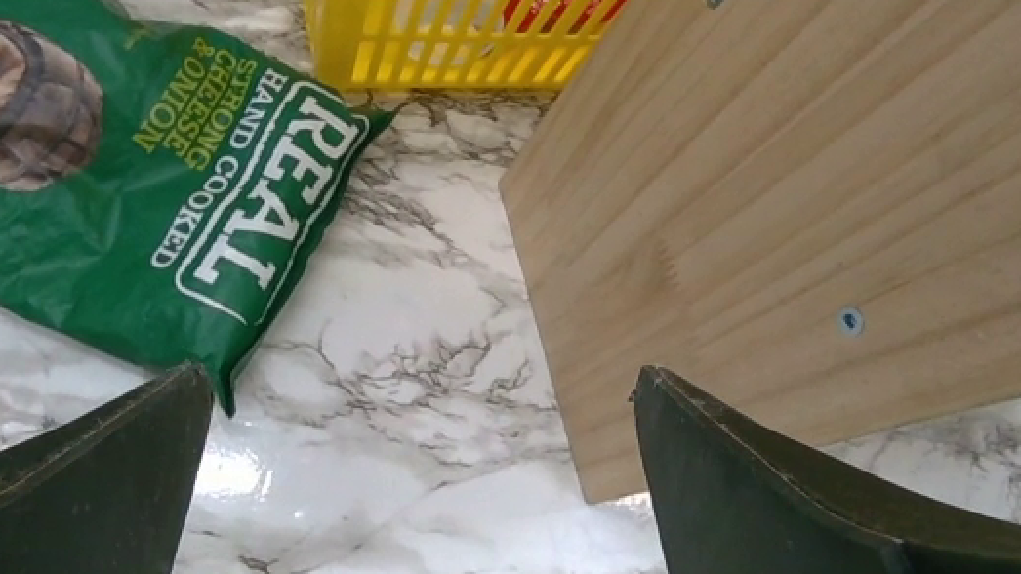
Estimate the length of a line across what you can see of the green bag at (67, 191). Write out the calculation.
Actual size ≈ 15.3 cm
Edge pixels: (10, 307), (151, 24)
Size in the image = √((151 − 10)² + (307 − 24)²) = 316 px
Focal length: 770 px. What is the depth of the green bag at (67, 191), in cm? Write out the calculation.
Distance = focal length × actual size / size in the image = 770 × 15.3 / 316 = 37.3 cm
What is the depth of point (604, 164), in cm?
36.2
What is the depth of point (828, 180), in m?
0.243
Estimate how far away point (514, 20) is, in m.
0.413
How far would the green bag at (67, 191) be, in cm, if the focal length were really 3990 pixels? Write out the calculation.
Distance = focal length × actual size / size in the image = 3990 × 15.3 / 316 = 193.2 cm
